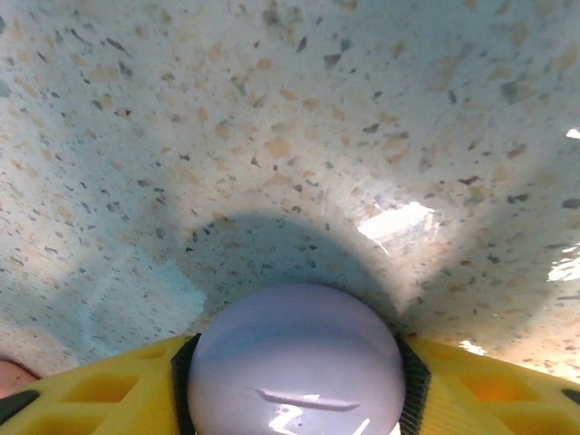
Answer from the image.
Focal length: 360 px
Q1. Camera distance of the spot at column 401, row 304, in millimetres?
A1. Approximately 81 millimetres

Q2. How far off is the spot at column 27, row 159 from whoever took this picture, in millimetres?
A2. Approximately 84 millimetres

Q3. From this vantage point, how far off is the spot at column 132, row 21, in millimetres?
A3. Approximately 56 millimetres

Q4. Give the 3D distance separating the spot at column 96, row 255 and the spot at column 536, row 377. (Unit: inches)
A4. Approximately 4 inches

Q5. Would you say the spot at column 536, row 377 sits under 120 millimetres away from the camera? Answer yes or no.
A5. Yes

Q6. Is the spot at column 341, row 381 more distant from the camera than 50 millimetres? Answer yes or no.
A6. Yes

